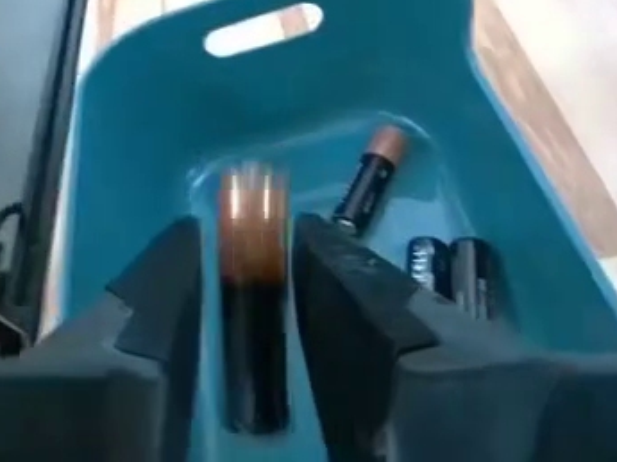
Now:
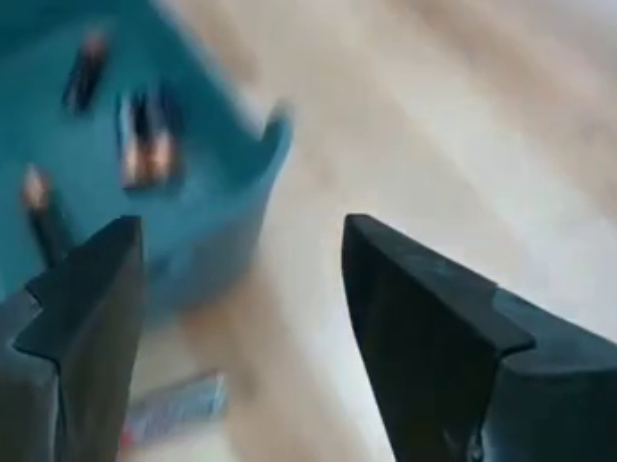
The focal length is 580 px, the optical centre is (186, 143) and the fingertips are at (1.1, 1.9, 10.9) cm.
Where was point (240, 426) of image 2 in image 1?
out of view
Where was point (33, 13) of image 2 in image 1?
[316, 85]
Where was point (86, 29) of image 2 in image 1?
[383, 123]
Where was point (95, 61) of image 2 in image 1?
[383, 173]
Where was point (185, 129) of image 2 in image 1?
[508, 310]
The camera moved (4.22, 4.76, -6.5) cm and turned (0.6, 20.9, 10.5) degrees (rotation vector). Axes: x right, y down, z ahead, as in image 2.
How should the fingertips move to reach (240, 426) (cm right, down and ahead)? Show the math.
In image 1: out of view, so can't triangulate
Depth ~ 20.7 cm
Right of the camera = (x - centre x) * depth / focal length = (240 - 186) * 20.7 / 580 = 1.9 cm
Down from the camera = (y - centre y) * depth / focal length = (426 - 143) * 20.7 / 580 = 10.1 cm
From the fingertips = (right, down, depth) - fingertips = (1.9, 10.1, 20.7) - (1.1, 1.9, 10.9) = (0.8, 8.2, 9.8) cm
Between the fingers? no
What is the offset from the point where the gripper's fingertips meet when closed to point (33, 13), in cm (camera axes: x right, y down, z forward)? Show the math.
In image 1: (316, 85)
Lens distortion: small
Corrected for the turn = (316, 85) rotated by (-0.6, -20.9, -10.5) degrees = (91, 89)
Parallax in y = 89 - 13 = 76 px
Pixels from centre = 89 - 143 = -54 px
Depth = (focal length * move down - pixels from centre * move ahead) / parallax = (580 * 4.76 - (-54) * (-6.5)) / 76 = (2760.8 - 351) / 76 = 2409.8 / 76 = 31.7 cm
Right of the camera = (x - centre x) * depth / focal length = (33 - 186) * 31.7 / 580 = -8.4 cm
Down from the camera = (y - centre y) * depth / focal length = (13 - 143) * 31.7 / 580 = -7.1 cm
From the fingertips = (right, down, depth) - fingertips = (-8.4, -7.1, 31.7) - (1.1, 1.9, 10.9) = (-9.5, -9.0, 20.8) cm
Between the fingers? no
